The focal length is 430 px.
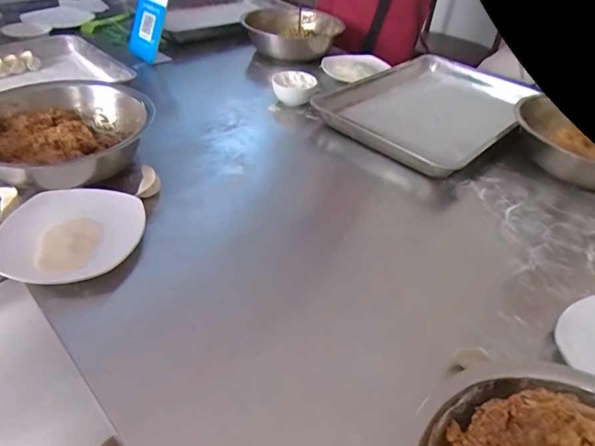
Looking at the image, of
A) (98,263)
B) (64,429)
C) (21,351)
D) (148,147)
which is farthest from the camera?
(21,351)

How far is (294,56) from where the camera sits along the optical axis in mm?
1137

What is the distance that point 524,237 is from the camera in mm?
676

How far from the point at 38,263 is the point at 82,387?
678mm

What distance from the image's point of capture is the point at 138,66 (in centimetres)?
108.3

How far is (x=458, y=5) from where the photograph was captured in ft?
7.134

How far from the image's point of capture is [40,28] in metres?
1.167

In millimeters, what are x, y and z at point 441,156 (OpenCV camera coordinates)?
(301, -140, 898)

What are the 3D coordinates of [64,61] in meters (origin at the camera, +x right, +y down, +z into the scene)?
(-0.610, -0.424, 1.126)

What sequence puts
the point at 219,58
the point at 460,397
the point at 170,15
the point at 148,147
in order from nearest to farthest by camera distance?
the point at 460,397, the point at 148,147, the point at 219,58, the point at 170,15

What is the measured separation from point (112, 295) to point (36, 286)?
0.087 metres

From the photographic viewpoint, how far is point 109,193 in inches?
26.15

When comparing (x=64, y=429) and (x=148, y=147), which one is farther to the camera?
(x=64, y=429)

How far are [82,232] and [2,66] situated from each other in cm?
71.0

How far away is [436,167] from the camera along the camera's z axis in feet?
2.557

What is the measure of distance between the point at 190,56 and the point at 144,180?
69.5cm

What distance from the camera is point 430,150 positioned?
2.962 ft

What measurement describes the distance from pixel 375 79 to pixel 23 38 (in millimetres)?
924

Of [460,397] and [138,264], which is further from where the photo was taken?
[138,264]

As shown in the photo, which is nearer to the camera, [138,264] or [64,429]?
[138,264]

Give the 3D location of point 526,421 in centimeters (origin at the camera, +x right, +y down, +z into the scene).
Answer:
(17.3, 15.0, 32.6)

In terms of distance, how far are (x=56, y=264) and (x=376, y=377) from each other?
0.423 meters

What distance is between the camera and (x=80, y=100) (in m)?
0.794
